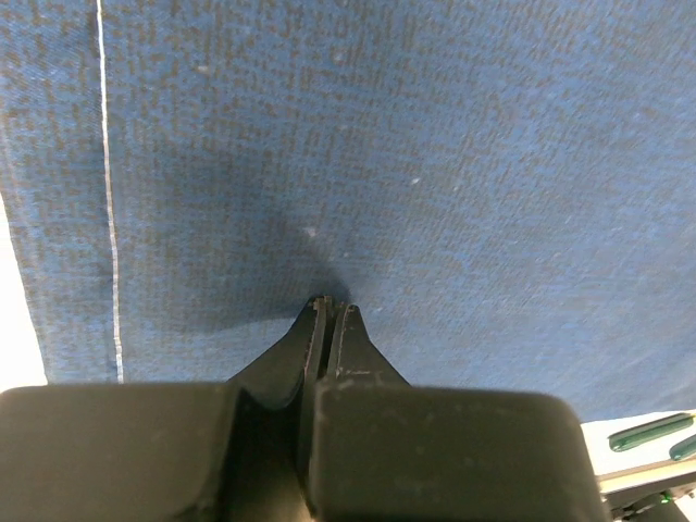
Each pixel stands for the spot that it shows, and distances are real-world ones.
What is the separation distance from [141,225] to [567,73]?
119 mm

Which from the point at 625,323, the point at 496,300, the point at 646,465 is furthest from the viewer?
the point at 646,465

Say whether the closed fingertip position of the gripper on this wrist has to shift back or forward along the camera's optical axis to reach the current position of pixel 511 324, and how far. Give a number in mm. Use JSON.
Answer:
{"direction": "forward", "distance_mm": 36}

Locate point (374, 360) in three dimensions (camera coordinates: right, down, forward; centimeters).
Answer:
(0.6, 2.1, 9.4)

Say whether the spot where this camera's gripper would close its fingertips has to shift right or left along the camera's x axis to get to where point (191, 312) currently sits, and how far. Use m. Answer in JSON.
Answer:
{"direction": "left", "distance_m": 0.042}

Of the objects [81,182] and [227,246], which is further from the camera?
[227,246]

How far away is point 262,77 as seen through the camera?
0.095 meters

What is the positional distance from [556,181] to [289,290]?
0.306 feet

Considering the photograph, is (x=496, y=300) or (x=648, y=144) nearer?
(x=648, y=144)

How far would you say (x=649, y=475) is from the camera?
0.438 metres

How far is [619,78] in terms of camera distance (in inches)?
4.70

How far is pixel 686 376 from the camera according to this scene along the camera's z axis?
284 millimetres

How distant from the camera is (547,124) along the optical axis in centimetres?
12.3

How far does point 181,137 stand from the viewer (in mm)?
98

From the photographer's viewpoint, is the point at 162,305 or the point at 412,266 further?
the point at 412,266

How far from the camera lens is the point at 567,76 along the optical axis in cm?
11.5

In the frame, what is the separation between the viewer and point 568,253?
16.4 cm

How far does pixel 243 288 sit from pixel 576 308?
0.148 meters

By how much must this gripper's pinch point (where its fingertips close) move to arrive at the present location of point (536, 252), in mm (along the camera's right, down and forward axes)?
(76, -21, 9)

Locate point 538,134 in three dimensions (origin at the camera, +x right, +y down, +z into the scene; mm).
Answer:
(56, -38, 125)

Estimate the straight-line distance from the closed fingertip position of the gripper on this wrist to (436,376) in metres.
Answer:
0.075

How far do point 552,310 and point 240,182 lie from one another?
147 millimetres

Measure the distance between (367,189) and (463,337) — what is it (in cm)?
9.1

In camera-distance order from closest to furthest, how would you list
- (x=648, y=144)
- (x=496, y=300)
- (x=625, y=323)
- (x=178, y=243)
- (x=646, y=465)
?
(x=178, y=243) → (x=648, y=144) → (x=496, y=300) → (x=625, y=323) → (x=646, y=465)

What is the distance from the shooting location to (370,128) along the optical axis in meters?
0.110

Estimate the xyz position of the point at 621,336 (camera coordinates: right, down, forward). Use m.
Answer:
(0.143, 0.037, 0.221)

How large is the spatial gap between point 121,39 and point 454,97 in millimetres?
77
